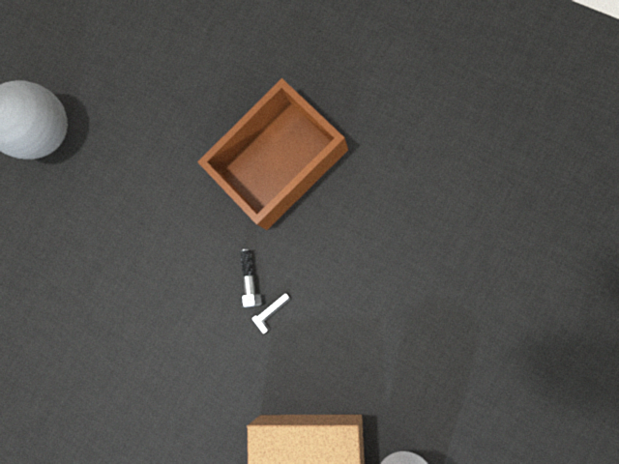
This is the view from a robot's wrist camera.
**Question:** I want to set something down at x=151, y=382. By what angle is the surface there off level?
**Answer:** Around 0 degrees

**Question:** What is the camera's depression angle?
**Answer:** Around 78 degrees

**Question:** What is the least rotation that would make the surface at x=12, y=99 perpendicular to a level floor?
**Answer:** Around 67 degrees

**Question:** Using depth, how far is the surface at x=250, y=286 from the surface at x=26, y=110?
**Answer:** Around 9.6 in

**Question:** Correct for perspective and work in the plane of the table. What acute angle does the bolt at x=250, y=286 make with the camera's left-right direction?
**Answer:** Around 82 degrees

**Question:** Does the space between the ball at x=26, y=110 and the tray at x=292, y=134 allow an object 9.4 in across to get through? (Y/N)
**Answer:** N

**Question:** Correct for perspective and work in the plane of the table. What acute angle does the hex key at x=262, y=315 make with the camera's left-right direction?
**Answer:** Around 39 degrees

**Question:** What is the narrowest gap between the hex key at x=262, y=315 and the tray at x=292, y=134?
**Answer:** Around 2.3 in

